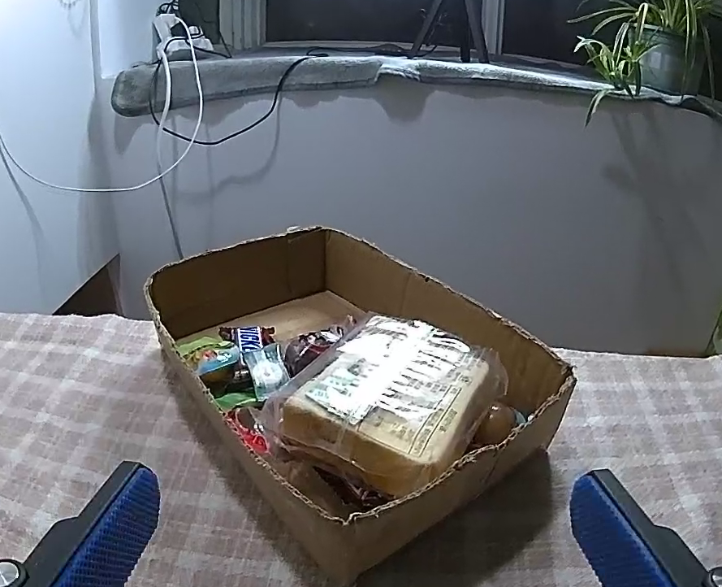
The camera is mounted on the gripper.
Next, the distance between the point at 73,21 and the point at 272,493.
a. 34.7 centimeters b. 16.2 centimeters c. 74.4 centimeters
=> c. 74.4 centimeters
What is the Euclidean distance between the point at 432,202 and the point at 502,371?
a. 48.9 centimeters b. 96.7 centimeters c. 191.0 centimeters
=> a. 48.9 centimeters
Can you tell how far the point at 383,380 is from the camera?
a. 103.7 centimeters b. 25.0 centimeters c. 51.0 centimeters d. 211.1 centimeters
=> b. 25.0 centimeters
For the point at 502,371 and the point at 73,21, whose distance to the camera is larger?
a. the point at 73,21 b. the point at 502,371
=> a. the point at 73,21
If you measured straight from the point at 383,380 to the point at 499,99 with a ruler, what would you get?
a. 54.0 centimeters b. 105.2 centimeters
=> a. 54.0 centimeters
